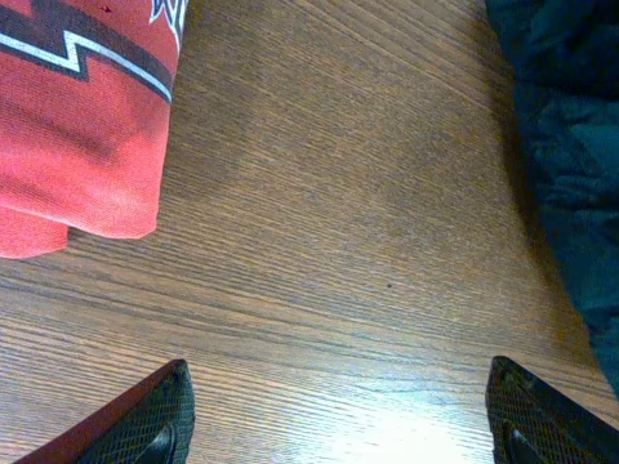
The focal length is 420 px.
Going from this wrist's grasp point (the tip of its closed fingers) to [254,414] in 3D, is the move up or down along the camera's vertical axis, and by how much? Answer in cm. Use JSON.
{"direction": "down", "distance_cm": 5.5}

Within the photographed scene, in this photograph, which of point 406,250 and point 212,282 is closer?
point 212,282

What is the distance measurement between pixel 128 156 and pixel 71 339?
0.092m

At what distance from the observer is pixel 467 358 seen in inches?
9.28

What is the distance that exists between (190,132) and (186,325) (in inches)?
3.51

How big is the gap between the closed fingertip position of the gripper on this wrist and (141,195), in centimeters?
10.0

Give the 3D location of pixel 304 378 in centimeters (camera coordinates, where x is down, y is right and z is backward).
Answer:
(7.4, -0.2, -21.2)

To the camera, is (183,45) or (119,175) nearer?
(119,175)

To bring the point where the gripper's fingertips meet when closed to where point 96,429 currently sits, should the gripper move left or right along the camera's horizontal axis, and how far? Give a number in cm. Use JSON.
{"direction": "left", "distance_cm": 3.9}

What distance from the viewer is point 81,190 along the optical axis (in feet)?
0.461

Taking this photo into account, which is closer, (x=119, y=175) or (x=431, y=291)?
(x=119, y=175)

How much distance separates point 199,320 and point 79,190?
0.084m

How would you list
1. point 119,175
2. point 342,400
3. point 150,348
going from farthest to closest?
1. point 342,400
2. point 150,348
3. point 119,175

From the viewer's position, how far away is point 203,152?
0.652 ft

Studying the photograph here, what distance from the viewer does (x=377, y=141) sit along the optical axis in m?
0.220

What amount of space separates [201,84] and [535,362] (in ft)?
0.811

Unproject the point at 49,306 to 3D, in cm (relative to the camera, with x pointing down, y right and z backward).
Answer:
(3.1, -10.9, -18.4)

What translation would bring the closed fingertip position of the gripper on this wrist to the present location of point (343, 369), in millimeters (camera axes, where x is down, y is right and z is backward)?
(38, 11, -122)

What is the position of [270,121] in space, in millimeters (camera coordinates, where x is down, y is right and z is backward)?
(-54, -19, -206)

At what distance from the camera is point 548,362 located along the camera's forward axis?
0.823 ft

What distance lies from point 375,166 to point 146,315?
0.434 ft

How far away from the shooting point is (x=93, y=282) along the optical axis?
0.618 ft

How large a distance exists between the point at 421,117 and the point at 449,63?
3.7 cm

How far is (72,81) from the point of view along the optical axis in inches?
5.06

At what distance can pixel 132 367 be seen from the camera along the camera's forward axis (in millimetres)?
193

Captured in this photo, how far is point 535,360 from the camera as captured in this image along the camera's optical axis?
0.248 meters

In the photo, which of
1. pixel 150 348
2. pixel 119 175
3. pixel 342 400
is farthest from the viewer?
pixel 342 400
